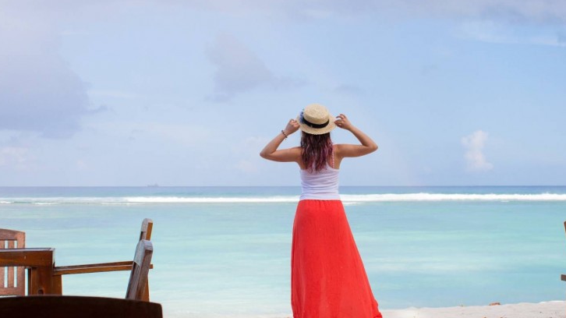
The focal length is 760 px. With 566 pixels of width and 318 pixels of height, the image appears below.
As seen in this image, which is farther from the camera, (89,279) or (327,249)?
(89,279)

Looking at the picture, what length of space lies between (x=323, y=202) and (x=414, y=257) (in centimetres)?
693

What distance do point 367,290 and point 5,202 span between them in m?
30.6

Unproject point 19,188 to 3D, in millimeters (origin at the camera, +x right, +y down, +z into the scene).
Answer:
(-19421, 2167, 57213)

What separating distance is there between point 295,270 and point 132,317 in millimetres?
4067

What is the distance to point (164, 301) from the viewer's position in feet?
26.3

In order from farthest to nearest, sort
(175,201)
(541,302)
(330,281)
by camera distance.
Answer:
(175,201)
(541,302)
(330,281)

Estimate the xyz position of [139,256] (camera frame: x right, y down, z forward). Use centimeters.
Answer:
(-39, 27, 208)

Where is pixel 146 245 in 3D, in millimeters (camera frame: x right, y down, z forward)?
(-351, 223, 1970)

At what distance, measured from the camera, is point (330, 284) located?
5.07 metres

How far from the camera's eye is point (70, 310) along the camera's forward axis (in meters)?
1.16

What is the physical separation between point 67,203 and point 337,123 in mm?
26879

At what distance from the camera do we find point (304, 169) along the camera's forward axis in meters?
5.13

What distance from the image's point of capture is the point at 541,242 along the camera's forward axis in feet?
46.1

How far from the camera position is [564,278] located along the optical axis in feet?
11.3

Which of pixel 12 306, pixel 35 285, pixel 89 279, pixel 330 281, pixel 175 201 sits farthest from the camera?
pixel 175 201

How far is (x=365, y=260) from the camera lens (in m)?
11.5

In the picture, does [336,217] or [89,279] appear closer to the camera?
[336,217]

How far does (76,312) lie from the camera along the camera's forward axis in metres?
1.16

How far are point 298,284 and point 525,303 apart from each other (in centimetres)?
283

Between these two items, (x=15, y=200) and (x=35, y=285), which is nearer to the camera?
(x=35, y=285)

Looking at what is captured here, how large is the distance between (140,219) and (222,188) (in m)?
35.4

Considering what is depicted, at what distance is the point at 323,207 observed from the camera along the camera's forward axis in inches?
201
